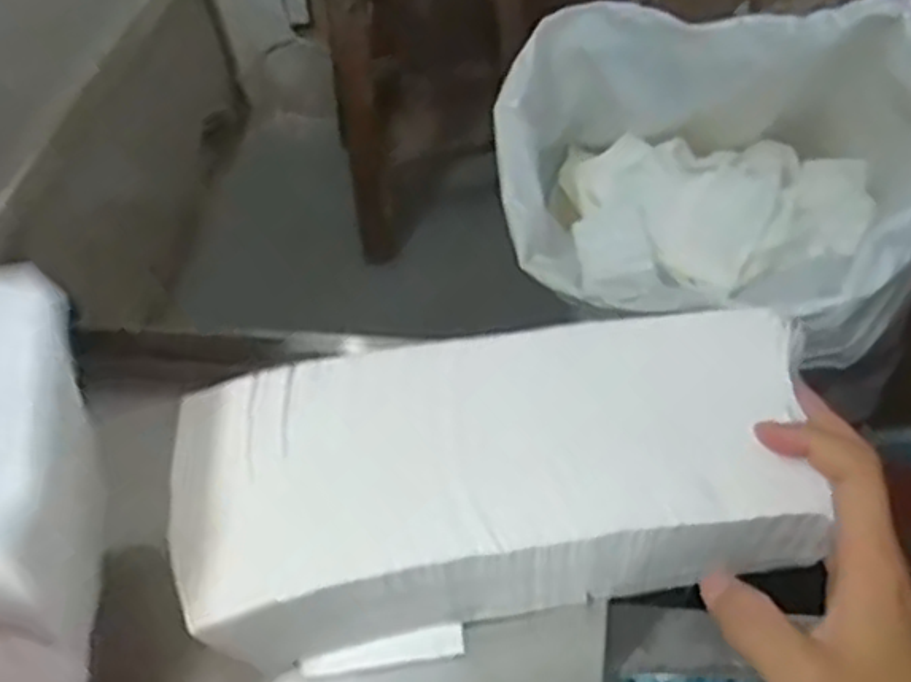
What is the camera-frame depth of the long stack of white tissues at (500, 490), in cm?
39.9
